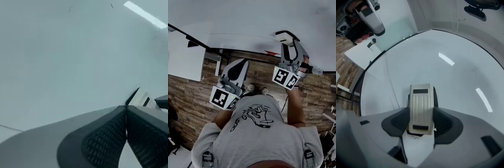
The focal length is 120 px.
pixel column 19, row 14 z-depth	195 millimetres
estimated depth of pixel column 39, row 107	221 millimetres
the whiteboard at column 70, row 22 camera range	218 millimetres
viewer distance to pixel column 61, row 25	215 millimetres
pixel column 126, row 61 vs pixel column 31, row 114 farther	pixel column 126, row 61
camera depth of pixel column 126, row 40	251 millimetres
